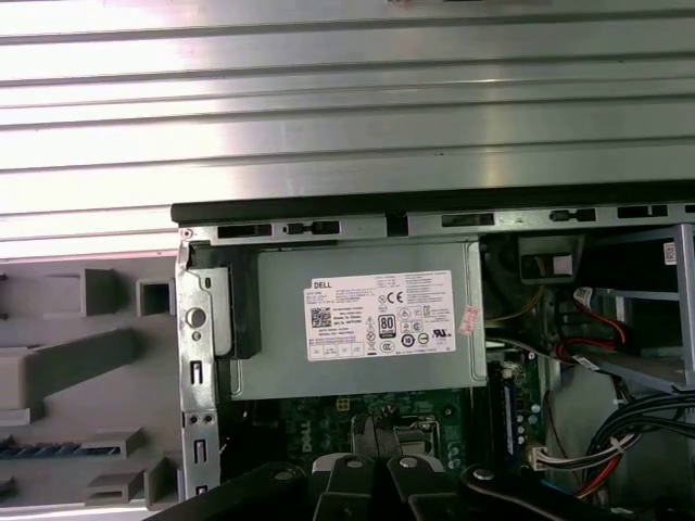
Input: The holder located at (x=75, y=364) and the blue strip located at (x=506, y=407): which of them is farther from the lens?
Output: blue strip
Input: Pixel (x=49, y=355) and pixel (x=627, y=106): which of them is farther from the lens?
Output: pixel (x=627, y=106)
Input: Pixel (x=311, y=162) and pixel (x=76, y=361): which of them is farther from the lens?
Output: pixel (x=311, y=162)
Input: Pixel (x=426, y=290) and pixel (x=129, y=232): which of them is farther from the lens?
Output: pixel (x=129, y=232)
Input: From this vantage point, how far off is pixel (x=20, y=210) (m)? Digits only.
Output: 0.379
